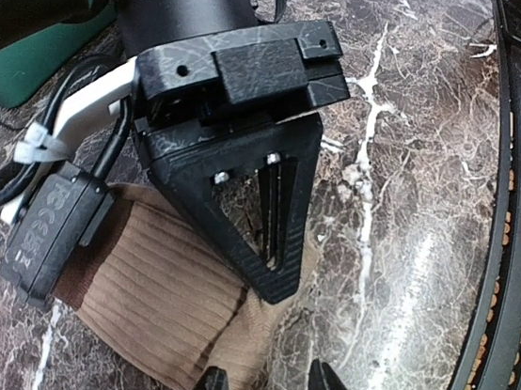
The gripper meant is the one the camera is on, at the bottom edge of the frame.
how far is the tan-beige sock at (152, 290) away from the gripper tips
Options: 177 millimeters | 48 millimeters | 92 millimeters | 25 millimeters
92 millimeters
